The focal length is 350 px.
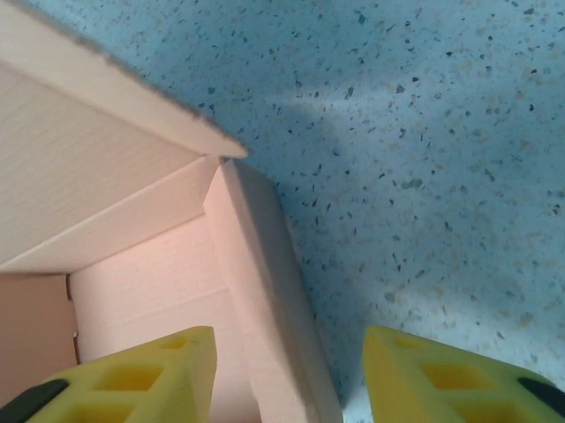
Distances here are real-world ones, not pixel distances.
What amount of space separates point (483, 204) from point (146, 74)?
7.18 inches

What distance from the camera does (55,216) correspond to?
12.2 centimetres

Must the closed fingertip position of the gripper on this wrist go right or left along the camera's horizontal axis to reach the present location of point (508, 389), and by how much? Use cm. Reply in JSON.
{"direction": "right", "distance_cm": 3.8}

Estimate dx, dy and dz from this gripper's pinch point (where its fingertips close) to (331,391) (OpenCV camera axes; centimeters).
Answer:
(1.7, 3.3, 3.8)

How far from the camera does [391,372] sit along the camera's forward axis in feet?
0.232

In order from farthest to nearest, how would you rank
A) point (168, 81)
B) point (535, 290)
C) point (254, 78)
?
point (168, 81) > point (254, 78) > point (535, 290)

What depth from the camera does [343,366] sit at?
0.451 ft

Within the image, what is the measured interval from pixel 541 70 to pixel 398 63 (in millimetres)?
48

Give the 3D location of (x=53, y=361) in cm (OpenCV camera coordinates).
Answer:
(-12.2, 7.8, 18.1)

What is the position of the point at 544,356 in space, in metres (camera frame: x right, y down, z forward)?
(0.084, 0.046, 0.111)

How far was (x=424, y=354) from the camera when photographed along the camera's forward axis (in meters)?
0.072

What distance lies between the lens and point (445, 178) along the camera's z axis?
0.417ft

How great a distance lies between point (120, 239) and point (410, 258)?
5.13 inches

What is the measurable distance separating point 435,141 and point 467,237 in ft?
0.123

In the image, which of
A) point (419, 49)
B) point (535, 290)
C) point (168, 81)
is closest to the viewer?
point (535, 290)

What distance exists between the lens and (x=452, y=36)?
13.0 cm

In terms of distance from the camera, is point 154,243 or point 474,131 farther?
point 154,243

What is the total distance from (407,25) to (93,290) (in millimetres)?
206

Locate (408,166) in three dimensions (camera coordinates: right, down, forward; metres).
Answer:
(0.048, -0.019, 0.133)

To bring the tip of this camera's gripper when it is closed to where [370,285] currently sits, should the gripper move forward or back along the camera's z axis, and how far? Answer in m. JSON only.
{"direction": "forward", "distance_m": 0.042}

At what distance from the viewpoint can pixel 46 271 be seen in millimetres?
183

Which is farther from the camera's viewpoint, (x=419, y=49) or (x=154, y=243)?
(x=154, y=243)

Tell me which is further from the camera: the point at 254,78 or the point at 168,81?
the point at 168,81

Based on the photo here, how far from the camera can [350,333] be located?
0.451 ft

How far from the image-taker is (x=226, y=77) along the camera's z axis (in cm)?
17.2

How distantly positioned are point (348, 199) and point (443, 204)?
0.036 m

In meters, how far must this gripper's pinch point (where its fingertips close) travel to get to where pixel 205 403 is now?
0.025
